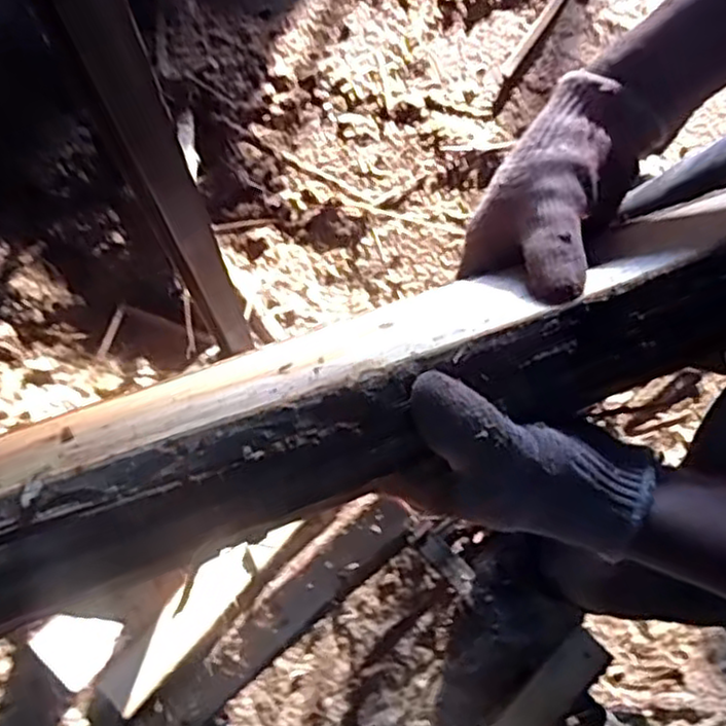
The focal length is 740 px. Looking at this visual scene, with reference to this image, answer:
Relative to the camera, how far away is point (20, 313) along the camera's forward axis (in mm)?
1278

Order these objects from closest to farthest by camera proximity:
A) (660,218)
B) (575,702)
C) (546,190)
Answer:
1. (546,190)
2. (660,218)
3. (575,702)

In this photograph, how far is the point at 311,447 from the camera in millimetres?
336

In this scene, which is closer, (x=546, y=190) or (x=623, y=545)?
(x=623, y=545)

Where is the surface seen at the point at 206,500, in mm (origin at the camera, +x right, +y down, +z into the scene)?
(-70, 61, 325)

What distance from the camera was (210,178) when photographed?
1.348 meters

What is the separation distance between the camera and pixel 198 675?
0.933 metres

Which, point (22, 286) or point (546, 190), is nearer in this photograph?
point (546, 190)

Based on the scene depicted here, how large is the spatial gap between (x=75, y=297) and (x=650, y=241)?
43.15 inches

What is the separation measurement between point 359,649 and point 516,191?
949mm

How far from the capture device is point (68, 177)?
52.29 inches

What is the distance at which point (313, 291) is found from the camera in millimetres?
1324

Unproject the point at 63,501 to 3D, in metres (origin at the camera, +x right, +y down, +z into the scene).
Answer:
(-0.129, 0.060, 0.317)

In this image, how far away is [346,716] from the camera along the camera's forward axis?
1.150 m

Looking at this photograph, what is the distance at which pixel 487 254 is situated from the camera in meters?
0.432

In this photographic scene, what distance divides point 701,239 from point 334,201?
1026mm

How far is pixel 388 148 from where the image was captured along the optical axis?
1.400 metres

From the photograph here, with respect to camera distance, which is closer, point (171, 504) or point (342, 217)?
point (171, 504)

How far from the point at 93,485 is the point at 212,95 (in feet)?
3.825

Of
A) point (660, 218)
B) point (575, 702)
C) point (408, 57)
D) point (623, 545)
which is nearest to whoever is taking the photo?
point (623, 545)

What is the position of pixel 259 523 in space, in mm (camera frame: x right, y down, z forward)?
(-47, 74, 334)

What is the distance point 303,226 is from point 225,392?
102.9 cm

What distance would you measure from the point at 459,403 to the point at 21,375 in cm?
112.0
